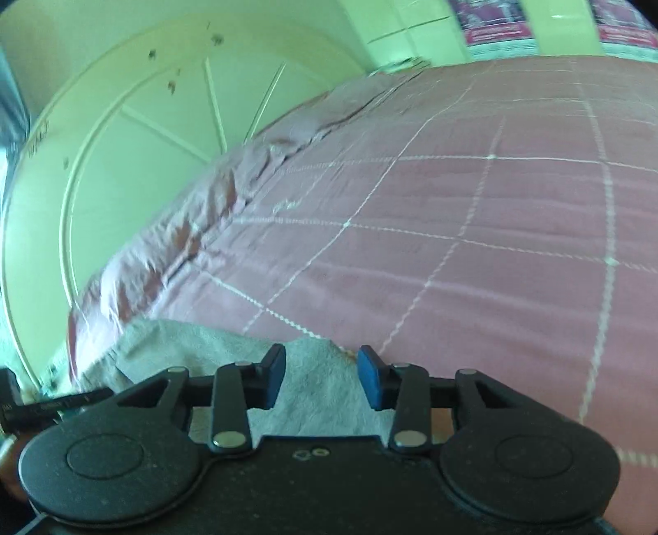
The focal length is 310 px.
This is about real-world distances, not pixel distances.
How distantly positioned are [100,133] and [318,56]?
104.4 centimetres

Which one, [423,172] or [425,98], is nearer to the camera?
[423,172]

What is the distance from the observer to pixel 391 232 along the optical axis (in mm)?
297

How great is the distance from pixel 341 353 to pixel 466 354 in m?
0.081

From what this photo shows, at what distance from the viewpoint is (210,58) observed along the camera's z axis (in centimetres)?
84.0

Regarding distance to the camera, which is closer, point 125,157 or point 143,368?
point 143,368

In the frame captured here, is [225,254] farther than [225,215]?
No

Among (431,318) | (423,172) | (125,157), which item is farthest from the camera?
(125,157)

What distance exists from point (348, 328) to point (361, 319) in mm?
12

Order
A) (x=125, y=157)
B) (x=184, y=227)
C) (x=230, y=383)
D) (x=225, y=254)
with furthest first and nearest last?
(x=125, y=157) > (x=184, y=227) > (x=225, y=254) > (x=230, y=383)

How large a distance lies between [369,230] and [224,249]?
10.71 inches

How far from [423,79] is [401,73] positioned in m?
0.227

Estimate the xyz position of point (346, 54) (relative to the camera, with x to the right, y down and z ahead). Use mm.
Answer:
(126, -1211, 1320)

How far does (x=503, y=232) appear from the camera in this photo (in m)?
0.224

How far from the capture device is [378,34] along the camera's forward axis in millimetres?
1301

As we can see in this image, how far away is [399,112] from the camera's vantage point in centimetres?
59.6

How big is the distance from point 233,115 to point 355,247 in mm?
928

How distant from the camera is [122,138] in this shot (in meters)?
0.707

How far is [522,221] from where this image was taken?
220mm

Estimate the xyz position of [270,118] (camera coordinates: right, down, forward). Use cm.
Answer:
(-20.6, -62.6, 106.3)

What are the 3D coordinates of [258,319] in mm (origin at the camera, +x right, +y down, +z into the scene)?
(-62, 39, 289)

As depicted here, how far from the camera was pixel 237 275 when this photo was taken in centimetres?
38.7

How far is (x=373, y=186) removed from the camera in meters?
0.386
